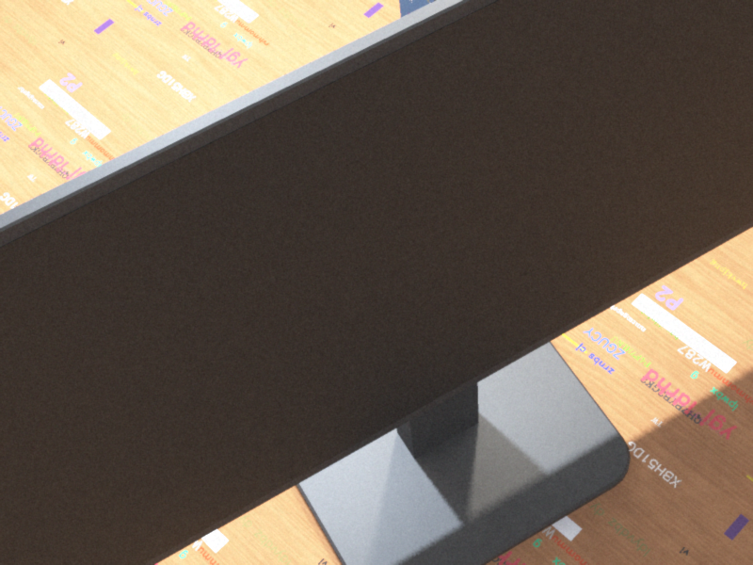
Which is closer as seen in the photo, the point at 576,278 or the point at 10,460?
the point at 10,460

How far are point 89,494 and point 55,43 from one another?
60.4 centimetres

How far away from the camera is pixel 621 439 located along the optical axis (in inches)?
35.57

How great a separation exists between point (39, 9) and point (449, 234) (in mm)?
670

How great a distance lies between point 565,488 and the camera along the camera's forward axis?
88.8cm

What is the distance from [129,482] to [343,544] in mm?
232

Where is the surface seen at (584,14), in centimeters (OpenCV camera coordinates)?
(9.6, -12.4, 57.9)

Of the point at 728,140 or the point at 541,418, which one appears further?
the point at 541,418

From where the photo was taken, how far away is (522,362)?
3.090ft

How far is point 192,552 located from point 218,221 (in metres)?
0.412

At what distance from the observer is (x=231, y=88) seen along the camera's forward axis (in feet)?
3.658

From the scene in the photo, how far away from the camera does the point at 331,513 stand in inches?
35.13

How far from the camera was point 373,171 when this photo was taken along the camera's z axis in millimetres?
586

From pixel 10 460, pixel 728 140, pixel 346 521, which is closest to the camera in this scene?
pixel 10 460

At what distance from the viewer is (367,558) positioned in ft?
2.865

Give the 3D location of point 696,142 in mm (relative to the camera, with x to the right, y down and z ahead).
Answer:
(188, -82, 736)

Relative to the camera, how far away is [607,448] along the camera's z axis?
2.955ft

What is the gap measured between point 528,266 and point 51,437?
294 millimetres

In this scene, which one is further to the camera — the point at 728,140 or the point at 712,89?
the point at 728,140

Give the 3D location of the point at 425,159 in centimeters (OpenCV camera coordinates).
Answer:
(2.4, -5.9, 60.1)

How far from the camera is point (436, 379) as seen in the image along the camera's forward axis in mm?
799

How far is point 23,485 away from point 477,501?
360 mm

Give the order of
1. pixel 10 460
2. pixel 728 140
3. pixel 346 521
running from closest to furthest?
pixel 10 460 → pixel 728 140 → pixel 346 521
